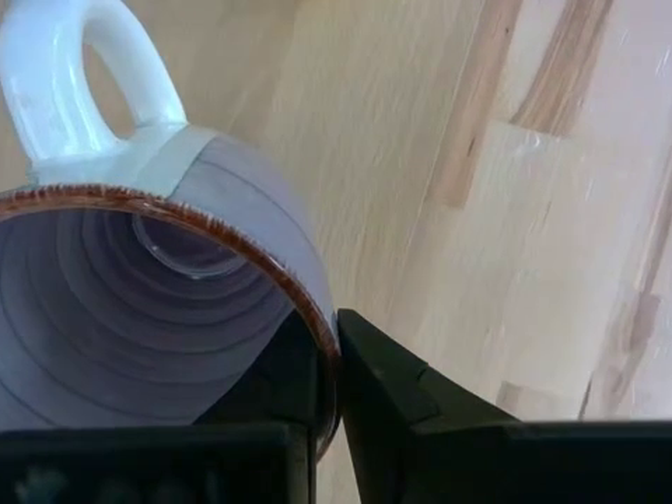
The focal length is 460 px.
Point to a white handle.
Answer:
[76,70]

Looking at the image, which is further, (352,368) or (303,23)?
(303,23)

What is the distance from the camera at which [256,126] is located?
9.28 inches

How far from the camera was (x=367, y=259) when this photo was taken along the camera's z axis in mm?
243

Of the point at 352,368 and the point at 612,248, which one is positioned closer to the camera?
the point at 352,368

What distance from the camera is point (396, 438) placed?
67mm

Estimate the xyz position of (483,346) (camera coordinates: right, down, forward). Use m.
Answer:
(0.077, 0.050, 0.250)

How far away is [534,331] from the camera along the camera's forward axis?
251mm

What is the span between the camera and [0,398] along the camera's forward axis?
10.3cm

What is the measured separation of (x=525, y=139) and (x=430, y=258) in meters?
0.079

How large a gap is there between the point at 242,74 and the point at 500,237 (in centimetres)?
15.9

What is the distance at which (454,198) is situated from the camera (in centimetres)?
24.5

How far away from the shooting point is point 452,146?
244 millimetres

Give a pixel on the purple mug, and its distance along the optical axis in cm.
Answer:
(112, 293), 12.7 cm

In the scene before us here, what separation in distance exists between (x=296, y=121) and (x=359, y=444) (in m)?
0.185

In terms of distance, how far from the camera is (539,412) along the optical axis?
0.254m

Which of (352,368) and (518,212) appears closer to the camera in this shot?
(352,368)

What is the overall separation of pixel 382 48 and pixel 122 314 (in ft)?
0.609

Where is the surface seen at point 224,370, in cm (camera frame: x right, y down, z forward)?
(-3.2, 3.4, 12.7)
